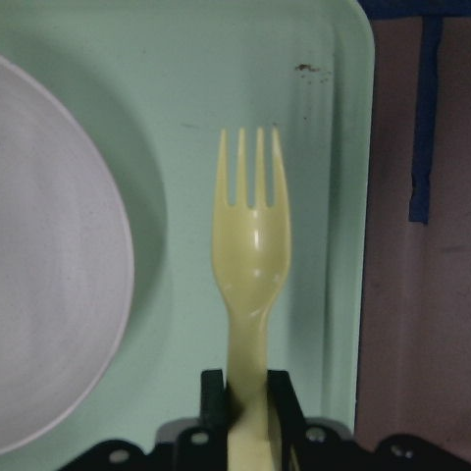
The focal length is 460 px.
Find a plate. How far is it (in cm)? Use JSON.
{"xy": [18, 215], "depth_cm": 21.7}
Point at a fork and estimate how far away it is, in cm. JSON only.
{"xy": [251, 240], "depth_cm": 15.4}
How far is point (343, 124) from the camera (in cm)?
21.9
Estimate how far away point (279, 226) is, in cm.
15.5
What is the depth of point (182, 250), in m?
0.23
